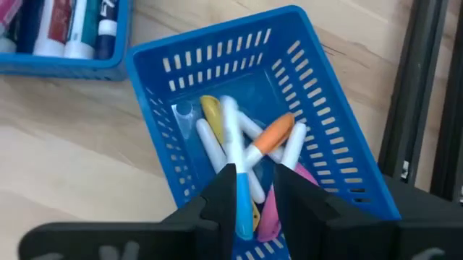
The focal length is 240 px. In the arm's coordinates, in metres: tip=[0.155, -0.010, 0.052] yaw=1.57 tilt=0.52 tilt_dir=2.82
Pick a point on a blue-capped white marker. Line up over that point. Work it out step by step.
Blue-capped white marker: pixel (234, 145)
Spot straight below the gripper: (237, 169)
Error right in the image ~ -0.003 m
Error up in the image ~ 0.016 m
Image right, in the arm's axes = (cos(yaw), sin(yaw)) = (cos(1.57), sin(1.57)) = (0.001, 1.000)
Image up, in the arm's axes = (-sin(yaw), cos(yaw)) = (-1.000, 0.001)
Move = error right * image right + error up * image up = -0.003 * (0.001, 1.000) + 0.016 * (-1.000, 0.001) = (-0.016, -0.003) m
Target = tip + move = (0.155, -0.010) + (-0.016, -0.003) = (0.139, -0.013) m
Distance to move = sqrt((-0.016)**2 + (-0.003)**2) = 0.016 m
Lined up before the move (within 0.02 m)? 0.016 < 0.02, so yes
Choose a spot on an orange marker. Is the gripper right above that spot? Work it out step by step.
Orange marker: pixel (270, 139)
Spot straight below the gripper: (237, 169)
Error right in the image ~ 0.024 m
Error up in the image ~ 0.021 m
Image right, in the arm's axes = (cos(yaw), sin(yaw)) = (cos(1.57), sin(1.57)) = (0.001, 1.000)
Image up, in the arm's axes = (-sin(yaw), cos(yaw)) = (-1.000, 0.001)
Move = error right * image right + error up * image up = 0.024 * (0.001, 1.000) + 0.021 * (-1.000, 0.001) = (-0.021, 0.024) m
Target = tip + move = (0.155, -0.010) + (-0.021, 0.024) = (0.134, 0.014) m
Distance to move = sqrt((-0.021)**2 + 0.024**2) = 0.032 m
Lined up (within 0.02 m)? 0.032 >= 0.02, so no
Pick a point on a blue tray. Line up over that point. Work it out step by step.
Blue tray: pixel (253, 58)
Spot straight below the gripper: (237, 169)
Error right in the image ~ 0.015 m
Error up in the image ~ 0.084 m
Image right, in the arm's axes = (cos(yaw), sin(yaw)) = (cos(1.57), sin(1.57)) = (0.001, 1.000)
Image up, in the arm's axes = (-sin(yaw), cos(yaw)) = (-1.000, 0.001)
Move = error right * image right + error up * image up = 0.015 * (0.001, 1.000) + 0.084 * (-1.000, 0.001) = (-0.084, 0.015) m
Target = tip + move = (0.155, -0.010) + (-0.084, 0.015) = (0.071, 0.005) m
Distance to move = sqrt((-0.084)**2 + 0.015**2) = 0.085 m
Lined up before the move (within 0.02 m)? 0.085 >= 0.02, so no
